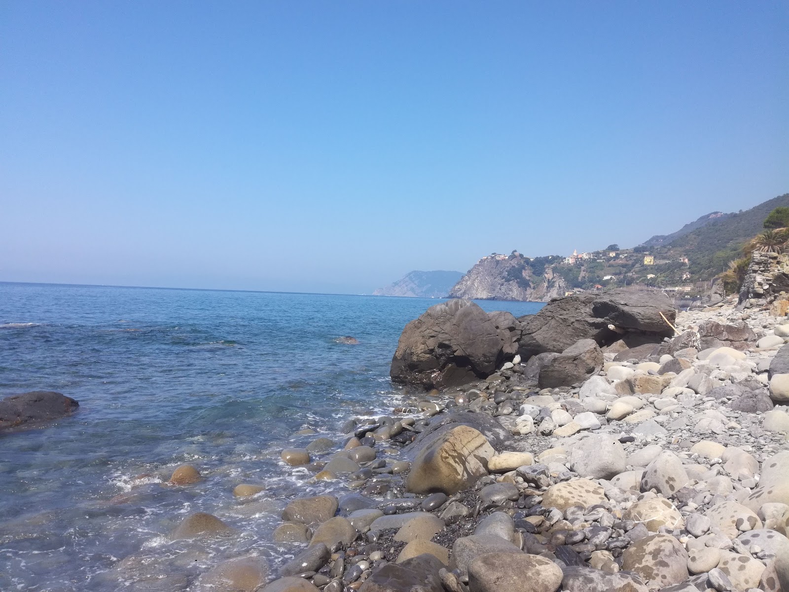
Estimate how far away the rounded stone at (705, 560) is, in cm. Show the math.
Opposite edges: (687, 567), (720, 553)
Actual size ≈ 33.6 cm
Size in the image = √((720 - 687)² + (567 - 553)²) = 36 px
Focal length ≈ 450 px
Distance from the camera = focal length × actual size / size in the image = 450 × 33.6 / 36 = 420.0 cm
